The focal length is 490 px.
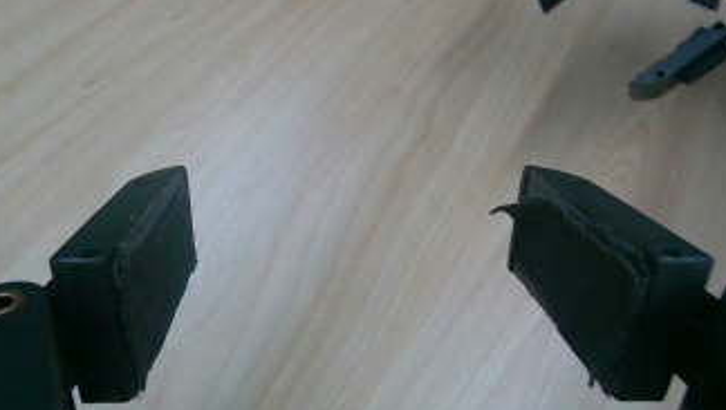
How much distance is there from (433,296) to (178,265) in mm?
181

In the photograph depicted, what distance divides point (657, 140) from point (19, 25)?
1.385 feet

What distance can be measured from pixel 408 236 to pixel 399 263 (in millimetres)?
17

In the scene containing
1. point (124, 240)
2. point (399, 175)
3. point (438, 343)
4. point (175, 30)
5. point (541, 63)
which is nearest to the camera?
point (124, 240)

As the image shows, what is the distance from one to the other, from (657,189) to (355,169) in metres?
0.182

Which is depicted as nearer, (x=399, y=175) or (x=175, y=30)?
(x=399, y=175)

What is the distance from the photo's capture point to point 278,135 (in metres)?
0.288

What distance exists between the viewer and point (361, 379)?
22.8cm

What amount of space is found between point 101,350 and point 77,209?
213 millimetres

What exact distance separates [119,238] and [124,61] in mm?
274

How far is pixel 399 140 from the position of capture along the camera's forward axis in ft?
0.976

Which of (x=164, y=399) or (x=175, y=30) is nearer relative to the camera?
(x=164, y=399)

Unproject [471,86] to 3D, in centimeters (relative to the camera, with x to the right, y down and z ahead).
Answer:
(7.0, -7.8, 32.7)

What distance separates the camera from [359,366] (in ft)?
0.758

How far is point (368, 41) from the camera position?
335mm

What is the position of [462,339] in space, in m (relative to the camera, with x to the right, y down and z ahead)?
(0.048, 0.066, 0.244)

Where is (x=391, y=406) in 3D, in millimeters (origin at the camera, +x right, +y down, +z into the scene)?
(12, 93, 224)

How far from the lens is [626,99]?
339mm

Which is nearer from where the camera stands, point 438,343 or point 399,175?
point 438,343

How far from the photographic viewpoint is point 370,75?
1.052ft

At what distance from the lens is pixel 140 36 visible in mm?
310

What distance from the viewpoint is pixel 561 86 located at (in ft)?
1.106

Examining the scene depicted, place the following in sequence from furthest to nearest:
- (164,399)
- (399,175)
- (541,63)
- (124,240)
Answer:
1. (541,63)
2. (399,175)
3. (164,399)
4. (124,240)
